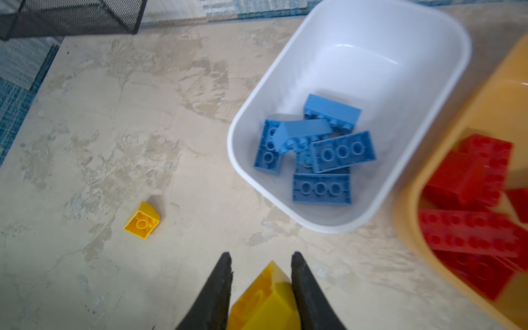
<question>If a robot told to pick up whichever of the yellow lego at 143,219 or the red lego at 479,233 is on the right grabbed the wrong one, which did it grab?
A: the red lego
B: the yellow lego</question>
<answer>B</answer>
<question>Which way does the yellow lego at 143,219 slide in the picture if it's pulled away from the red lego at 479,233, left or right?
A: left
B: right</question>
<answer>A</answer>
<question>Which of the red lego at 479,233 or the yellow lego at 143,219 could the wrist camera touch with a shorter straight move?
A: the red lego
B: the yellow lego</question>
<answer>A</answer>
